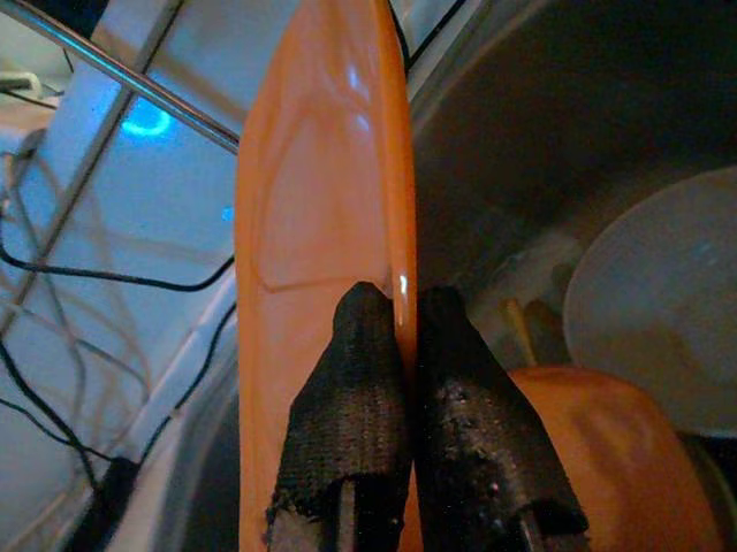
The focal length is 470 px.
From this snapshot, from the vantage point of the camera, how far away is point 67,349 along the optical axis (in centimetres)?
47.4

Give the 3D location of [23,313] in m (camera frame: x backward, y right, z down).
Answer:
(-0.443, -0.337, 0.042)

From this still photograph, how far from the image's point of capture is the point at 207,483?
0.377 meters

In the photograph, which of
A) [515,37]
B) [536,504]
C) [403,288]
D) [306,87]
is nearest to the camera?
[536,504]

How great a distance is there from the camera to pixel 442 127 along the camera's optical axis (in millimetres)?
359

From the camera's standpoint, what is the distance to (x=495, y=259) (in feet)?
1.357

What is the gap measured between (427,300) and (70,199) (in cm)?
44.6

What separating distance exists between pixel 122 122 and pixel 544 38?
0.351m

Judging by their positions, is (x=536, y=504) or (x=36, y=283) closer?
(x=536, y=504)

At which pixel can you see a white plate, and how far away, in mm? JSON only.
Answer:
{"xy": [661, 299], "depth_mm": 302}

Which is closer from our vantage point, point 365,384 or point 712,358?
point 365,384

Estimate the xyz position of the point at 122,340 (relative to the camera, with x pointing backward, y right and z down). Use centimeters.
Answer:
(-49.4, -26.7, 7.7)

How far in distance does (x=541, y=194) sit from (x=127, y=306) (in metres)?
0.422

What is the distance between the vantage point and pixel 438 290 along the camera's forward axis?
0.086 meters

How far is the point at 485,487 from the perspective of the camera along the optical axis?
0.186 feet

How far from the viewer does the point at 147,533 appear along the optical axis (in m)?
0.393

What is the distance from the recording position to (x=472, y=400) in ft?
0.211

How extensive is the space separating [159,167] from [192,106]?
0.083m
